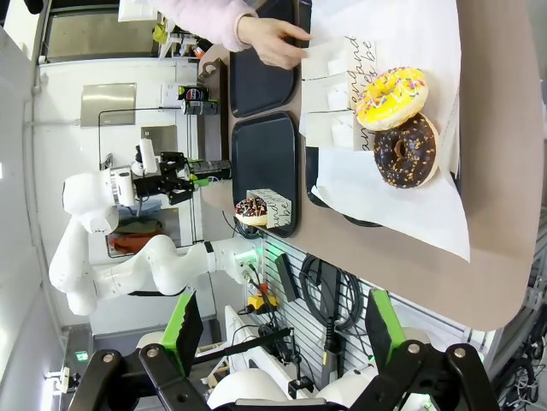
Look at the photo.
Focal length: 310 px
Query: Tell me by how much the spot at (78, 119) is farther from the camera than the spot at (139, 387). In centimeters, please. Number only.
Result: 358.2
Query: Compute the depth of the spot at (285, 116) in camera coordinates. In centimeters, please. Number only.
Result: 60.9
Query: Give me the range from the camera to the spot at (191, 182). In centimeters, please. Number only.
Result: 69.7
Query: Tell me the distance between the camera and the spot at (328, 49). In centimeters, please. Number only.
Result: 42.7
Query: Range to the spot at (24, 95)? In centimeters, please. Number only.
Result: 305.2
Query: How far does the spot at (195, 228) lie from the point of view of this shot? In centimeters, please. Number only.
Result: 470.8
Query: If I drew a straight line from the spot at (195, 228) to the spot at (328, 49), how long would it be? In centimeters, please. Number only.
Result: 450.5
